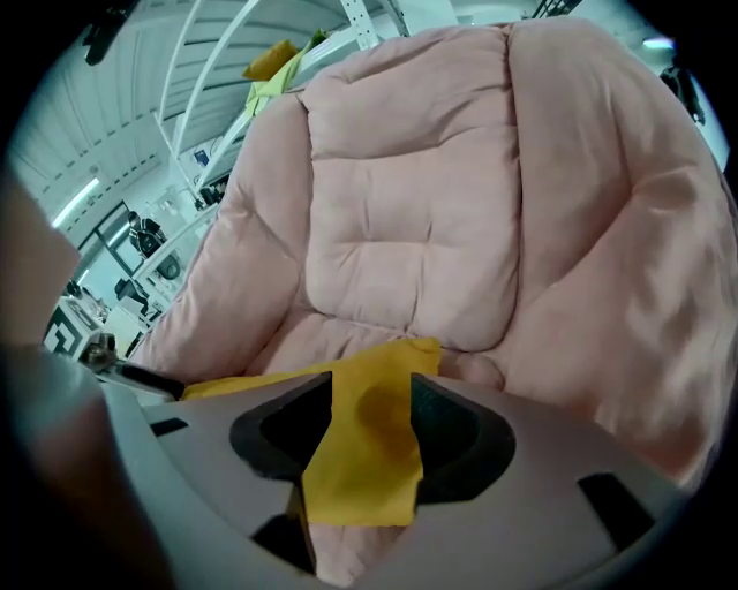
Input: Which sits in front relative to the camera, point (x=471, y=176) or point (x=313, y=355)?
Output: point (x=471, y=176)
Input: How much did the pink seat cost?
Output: Can't tell from the photo
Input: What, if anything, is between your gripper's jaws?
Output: A piece of yellow fabric is between the jaws, though it's hard to tell whether they're gripping it firmly.
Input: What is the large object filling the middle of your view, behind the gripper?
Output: A padded pink chair
